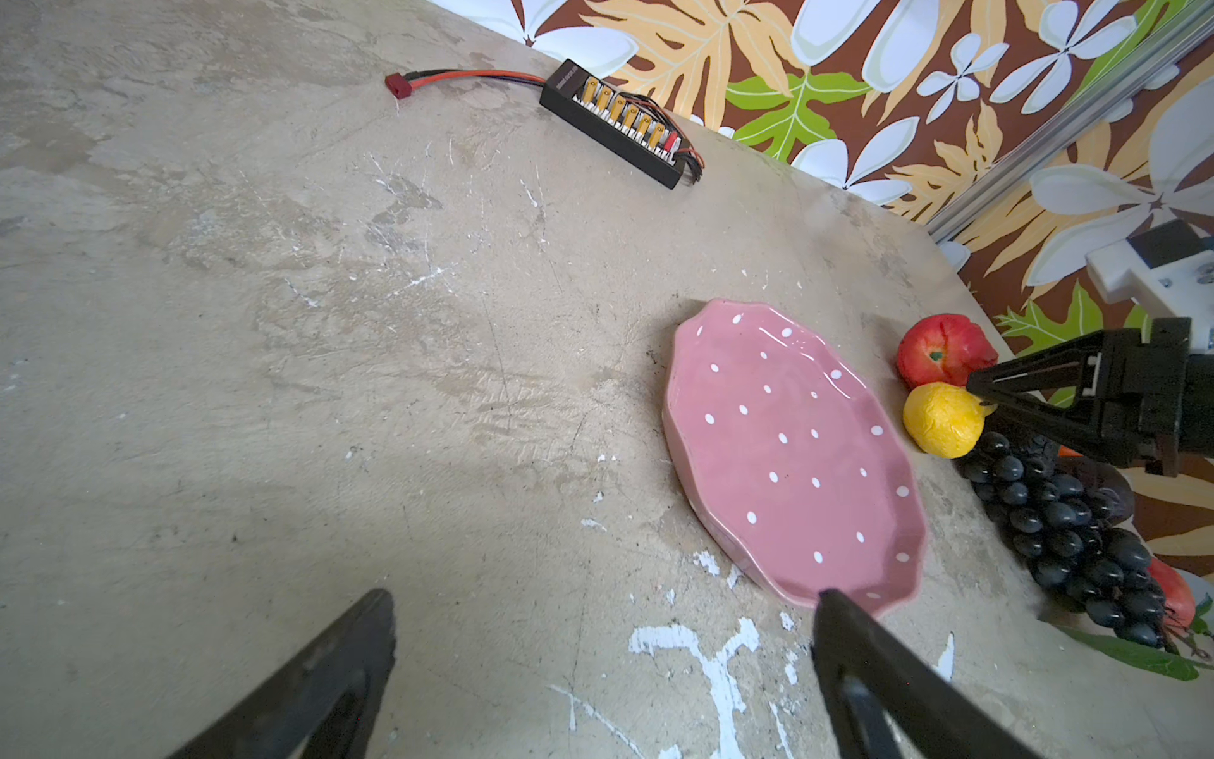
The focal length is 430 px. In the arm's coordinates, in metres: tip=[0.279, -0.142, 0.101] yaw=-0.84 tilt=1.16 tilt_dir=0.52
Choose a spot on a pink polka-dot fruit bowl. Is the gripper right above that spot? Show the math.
Pink polka-dot fruit bowl: at (786, 449)
Spot straight below the gripper: (501, 657)
Offset right in the picture ≈ 0.163 m
Offset up in the picture ≈ 0.110 m
Picture right, in the arm's axes = (cos(yaw), sin(yaw)) = (cos(-0.84), sin(-0.84)) = (0.667, -0.745)
Picture up, in the arm's axes = (-sin(yaw), cos(yaw)) = (0.745, 0.667)
Move = offset right * picture right + offset up * picture up = 0.163 * (0.667, -0.745) + 0.110 * (0.745, 0.667) = (0.191, -0.048) m
New position = tip + move = (0.279, -0.142) + (0.191, -0.048) = (0.470, -0.190) m
Length of the move = sqrt(0.191^2 + (-0.048)^2) = 0.197 m
Lined up (within 0.02 m)? 0.197 >= 0.02, so no
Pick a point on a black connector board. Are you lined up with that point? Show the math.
Black connector board: at (617, 119)
Spot straight below the gripper: (501, 657)
Offset right in the picture ≈ 0.044 m
Offset up in the picture ≈ 0.390 m
Picture right, in the arm's axes = (cos(yaw), sin(yaw)) = (cos(-0.84), sin(-0.84)) = (0.667, -0.745)
Picture up, in the arm's axes = (-sin(yaw), cos(yaw)) = (0.745, 0.667)
Move = offset right * picture right + offset up * picture up = 0.044 * (0.667, -0.745) + 0.390 * (0.745, 0.667) = (0.320, 0.227) m
New position = tip + move = (0.279, -0.142) + (0.320, 0.227) = (0.599, 0.085) m
Length of the move = sqrt(0.320^2 + 0.227^2) = 0.392 m
Lined up (within 0.02 m)? 0.392 >= 0.02, so no
